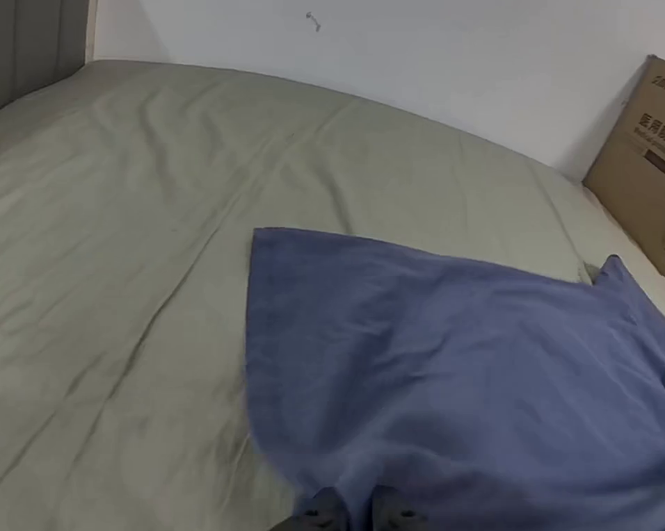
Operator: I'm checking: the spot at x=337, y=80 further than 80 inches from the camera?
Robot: No.
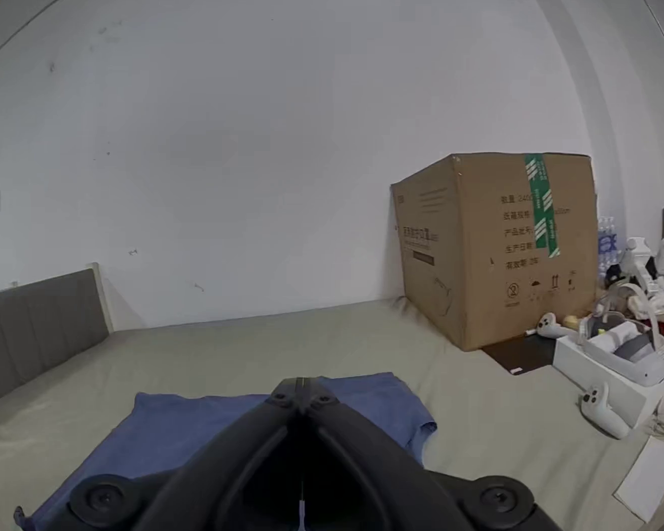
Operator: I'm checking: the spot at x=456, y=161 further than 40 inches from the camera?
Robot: No.
